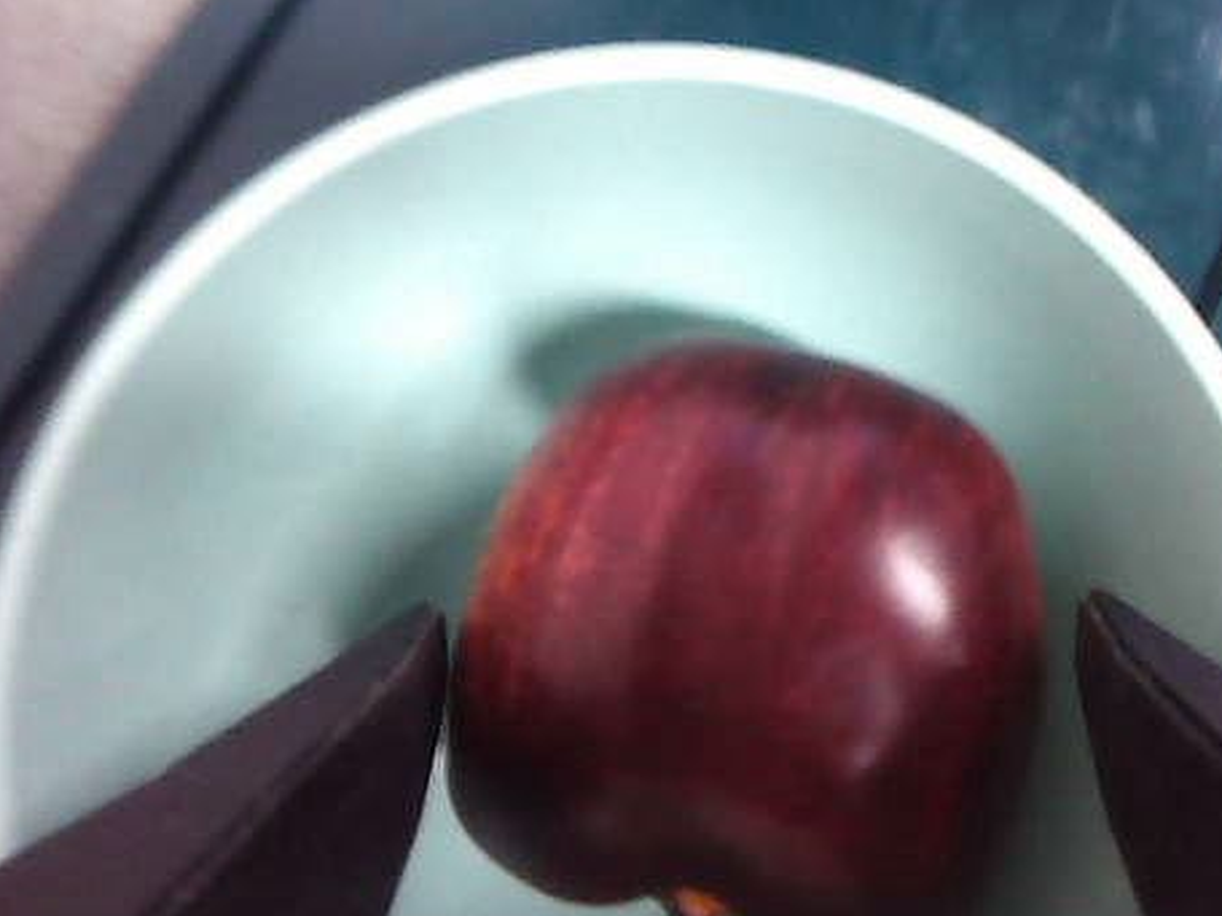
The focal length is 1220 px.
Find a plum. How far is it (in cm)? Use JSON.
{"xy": [753, 648], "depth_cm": 10.4}
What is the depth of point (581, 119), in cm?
13.3
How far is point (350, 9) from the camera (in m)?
0.187
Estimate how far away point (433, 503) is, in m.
0.171
